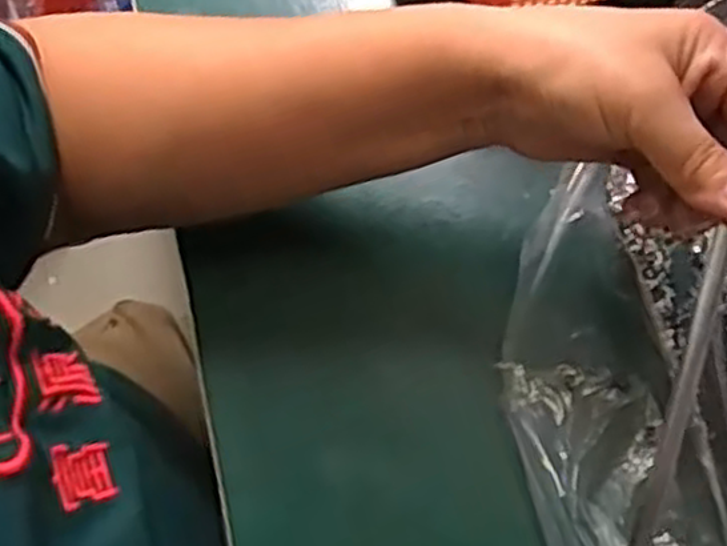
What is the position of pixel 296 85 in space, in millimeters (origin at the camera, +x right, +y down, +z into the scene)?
(-25, -71, 344)

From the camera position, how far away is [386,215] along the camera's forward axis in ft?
1.424

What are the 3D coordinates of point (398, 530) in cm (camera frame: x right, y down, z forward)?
(1.7, 10.3, 39.7)

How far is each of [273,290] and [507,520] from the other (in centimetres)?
14.4

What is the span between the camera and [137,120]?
36.1 cm

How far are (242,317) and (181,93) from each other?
0.384ft

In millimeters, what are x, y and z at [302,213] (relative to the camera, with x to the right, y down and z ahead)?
(-27, -29, 436)

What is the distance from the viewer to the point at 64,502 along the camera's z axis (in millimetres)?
268

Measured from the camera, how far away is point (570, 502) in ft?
1.207

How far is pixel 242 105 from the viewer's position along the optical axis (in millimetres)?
353

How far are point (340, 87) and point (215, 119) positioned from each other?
0.167 ft

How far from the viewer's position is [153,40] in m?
0.366

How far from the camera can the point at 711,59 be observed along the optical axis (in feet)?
1.005

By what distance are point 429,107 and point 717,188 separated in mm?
111

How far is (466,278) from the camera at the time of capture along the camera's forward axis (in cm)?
42.6

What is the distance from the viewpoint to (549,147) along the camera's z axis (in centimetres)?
34.4

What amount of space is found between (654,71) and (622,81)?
0.012m
